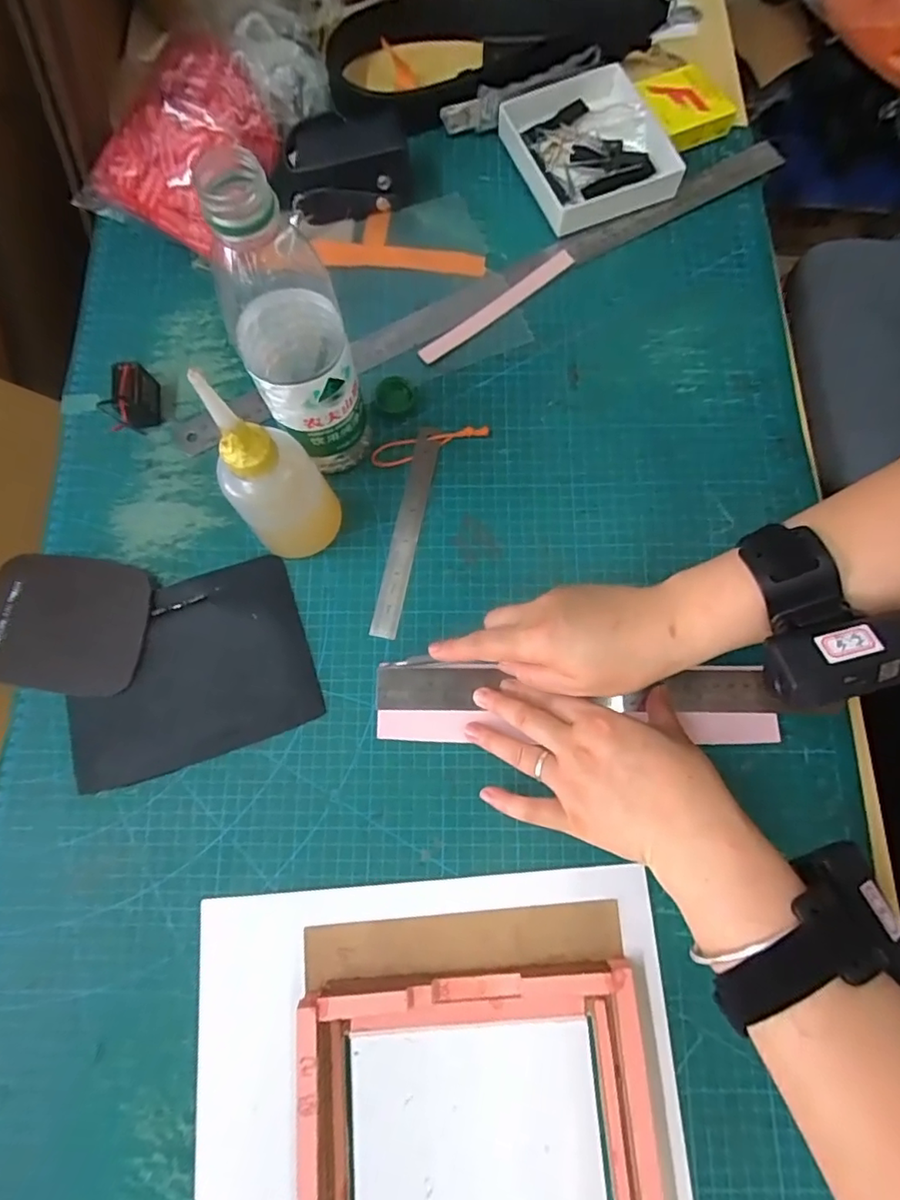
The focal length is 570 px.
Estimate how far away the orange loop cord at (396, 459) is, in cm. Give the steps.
Endpoints: (370, 461), (489, 427)
Actual size ≈ 9.7 cm
Size in the image = √((489 − 370)² + (461 − 427)²) = 124 px
Depth = focal length × actual size ÷ size in the image = 570 × 9.7 ÷ 124 = 44.6 cm
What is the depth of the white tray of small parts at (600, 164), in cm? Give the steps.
Endpoints: (520, 176), (659, 122)
Actual size ≈ 13.0 cm
Size in the image = √((659 − 520)² + (176 − 122)²) = 149 px
Depth = focal length × actual size ÷ size in the image = 570 × 13.0 ÷ 149 = 49.7 cm
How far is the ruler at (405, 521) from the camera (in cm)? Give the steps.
Endpoints: (429, 432), (380, 638)
Actual size ≈ 16.0 cm
Size in the image = √((429 − 380)² + (638 − 432)²) = 212 px
Depth = focal length × actual size ÷ size in the image = 570 × 16.0 ÷ 212 = 43.0 cm
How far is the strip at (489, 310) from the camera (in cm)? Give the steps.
Endpoints: (422, 362), (570, 255)
Actual size ≈ 15.2 cm
Size in the image = √((570 − 422)² + (362 − 255)²) = 183 px
Depth = focal length × actual size ÷ size in the image = 570 × 15.2 ÷ 183 = 47.3 cm
